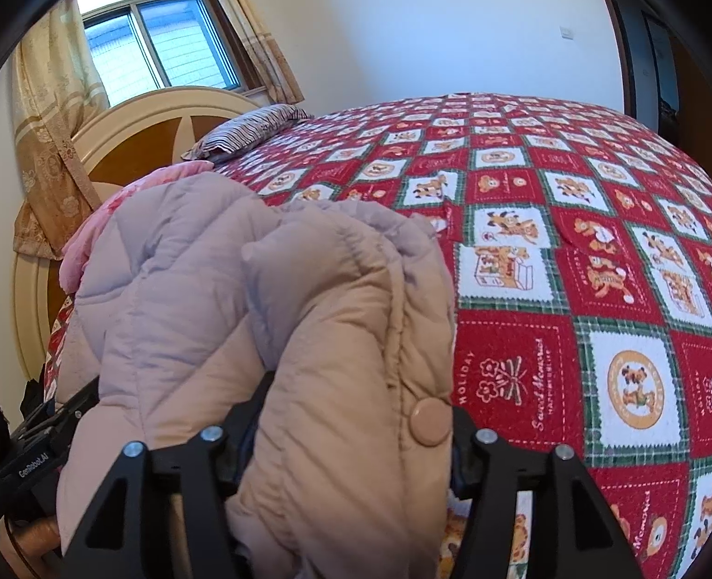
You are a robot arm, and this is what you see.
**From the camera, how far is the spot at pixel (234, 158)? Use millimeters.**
~1017 mm.

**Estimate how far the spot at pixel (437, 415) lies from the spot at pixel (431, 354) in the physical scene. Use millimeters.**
~21 mm.

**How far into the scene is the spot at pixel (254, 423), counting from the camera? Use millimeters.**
~79 mm.

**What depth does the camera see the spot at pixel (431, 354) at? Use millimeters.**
~89 mm.

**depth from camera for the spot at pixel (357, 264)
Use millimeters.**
~99 mm.

